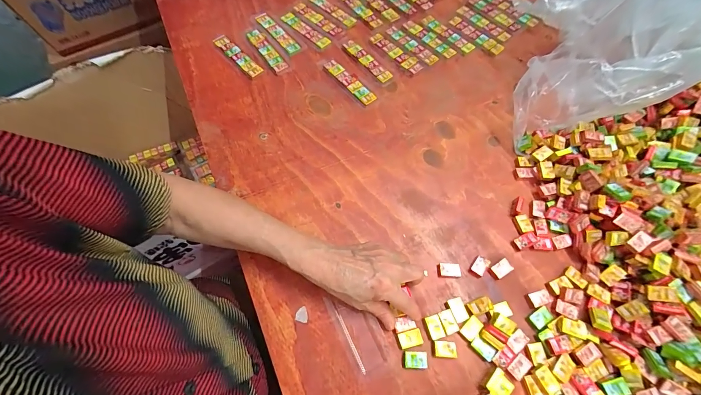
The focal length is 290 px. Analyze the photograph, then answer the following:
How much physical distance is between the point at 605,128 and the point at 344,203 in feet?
1.353

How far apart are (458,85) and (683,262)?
1.236 feet

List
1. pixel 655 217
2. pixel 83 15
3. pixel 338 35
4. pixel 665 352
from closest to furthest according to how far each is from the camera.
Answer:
pixel 665 352
pixel 655 217
pixel 338 35
pixel 83 15

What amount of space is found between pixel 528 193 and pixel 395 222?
0.204 metres

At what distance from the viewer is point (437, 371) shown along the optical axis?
33.2 cm

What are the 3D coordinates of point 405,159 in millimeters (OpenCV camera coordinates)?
(84, -58, 455)

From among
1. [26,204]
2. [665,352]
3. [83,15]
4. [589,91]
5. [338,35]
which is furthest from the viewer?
[83,15]

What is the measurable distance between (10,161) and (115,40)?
4.241 ft

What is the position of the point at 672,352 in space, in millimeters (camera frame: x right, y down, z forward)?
(347, 167, 318)

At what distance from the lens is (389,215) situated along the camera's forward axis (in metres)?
0.415

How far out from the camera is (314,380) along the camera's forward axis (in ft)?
1.073

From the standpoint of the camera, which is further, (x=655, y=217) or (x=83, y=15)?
(x=83, y=15)

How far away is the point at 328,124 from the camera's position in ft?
1.585

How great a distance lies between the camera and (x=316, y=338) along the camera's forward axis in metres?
0.347

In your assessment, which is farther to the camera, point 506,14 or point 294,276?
point 506,14

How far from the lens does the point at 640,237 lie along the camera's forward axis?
362 mm

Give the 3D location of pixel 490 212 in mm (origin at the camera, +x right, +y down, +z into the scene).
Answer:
(197, 22, 416)

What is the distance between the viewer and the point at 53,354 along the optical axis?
173 millimetres

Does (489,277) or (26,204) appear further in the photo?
(489,277)

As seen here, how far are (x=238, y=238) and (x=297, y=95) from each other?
0.291 m

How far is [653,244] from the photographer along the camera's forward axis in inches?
13.91

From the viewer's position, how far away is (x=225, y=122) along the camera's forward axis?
47.9 centimetres

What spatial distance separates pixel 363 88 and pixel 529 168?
288mm
